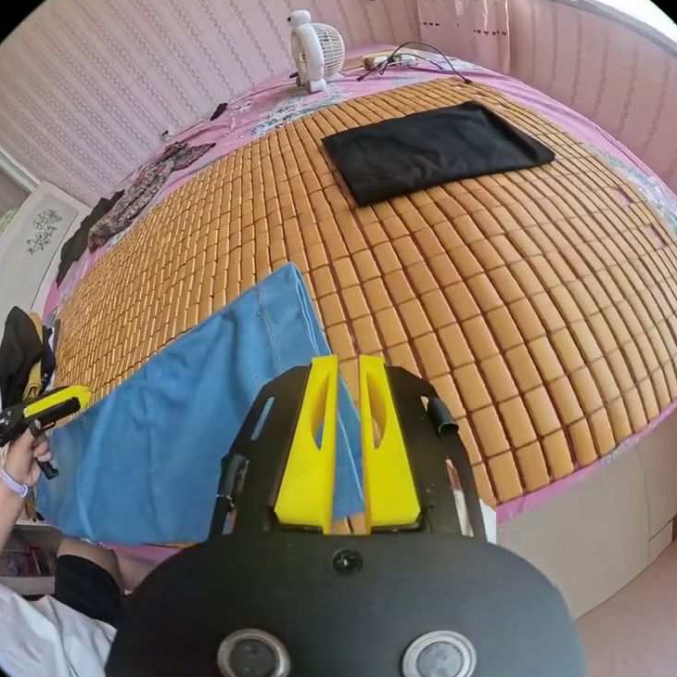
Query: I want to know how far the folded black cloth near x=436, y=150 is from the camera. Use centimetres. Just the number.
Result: 30.2
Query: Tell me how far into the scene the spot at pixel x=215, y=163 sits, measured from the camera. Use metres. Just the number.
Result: 0.571
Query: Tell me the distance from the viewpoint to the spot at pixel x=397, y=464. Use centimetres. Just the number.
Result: 6.6
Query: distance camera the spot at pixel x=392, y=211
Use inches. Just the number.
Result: 11.3
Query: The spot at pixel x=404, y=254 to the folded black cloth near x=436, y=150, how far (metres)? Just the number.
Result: 0.199
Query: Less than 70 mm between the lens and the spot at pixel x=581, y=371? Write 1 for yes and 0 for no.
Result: 0
